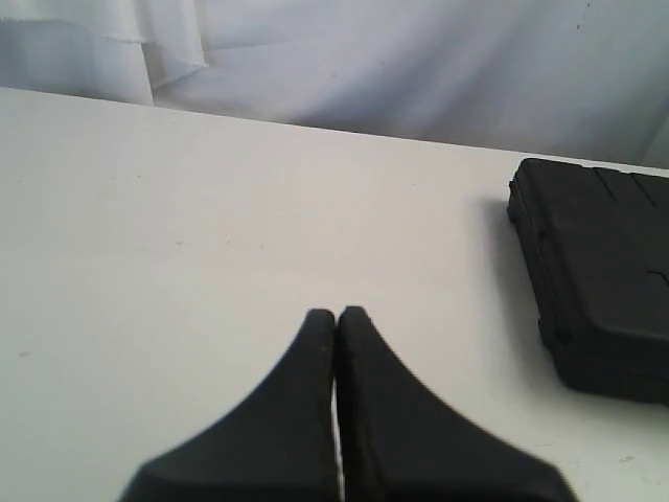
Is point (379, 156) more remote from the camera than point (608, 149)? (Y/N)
N
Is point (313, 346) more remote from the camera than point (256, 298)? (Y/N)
N
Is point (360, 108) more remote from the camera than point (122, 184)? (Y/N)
Y
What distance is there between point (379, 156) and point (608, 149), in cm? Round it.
42 cm
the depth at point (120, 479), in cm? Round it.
28 cm
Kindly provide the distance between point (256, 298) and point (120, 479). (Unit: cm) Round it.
16 cm
